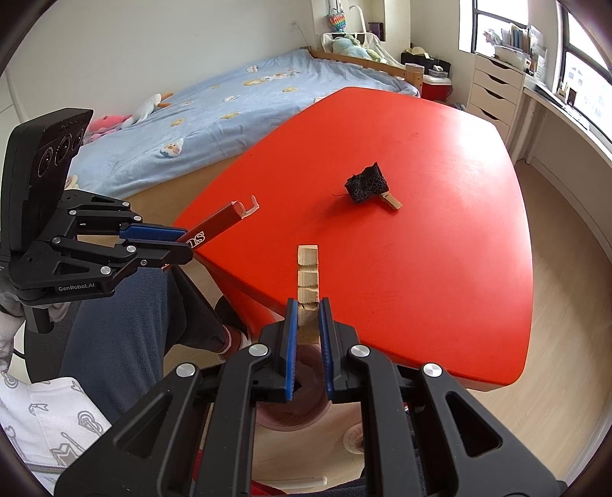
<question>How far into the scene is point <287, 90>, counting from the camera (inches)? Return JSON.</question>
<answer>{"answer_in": 34.3}</answer>
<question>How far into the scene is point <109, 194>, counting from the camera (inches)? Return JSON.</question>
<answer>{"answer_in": 22.2}</answer>
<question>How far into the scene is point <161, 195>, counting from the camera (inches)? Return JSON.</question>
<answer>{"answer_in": 25.6}</answer>
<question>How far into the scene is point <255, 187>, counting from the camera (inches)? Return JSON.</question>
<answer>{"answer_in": 14.0}</answer>
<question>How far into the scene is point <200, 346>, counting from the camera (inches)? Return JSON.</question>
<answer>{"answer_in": 16.8}</answer>
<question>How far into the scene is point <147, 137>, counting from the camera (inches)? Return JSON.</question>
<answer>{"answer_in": 32.7}</answer>
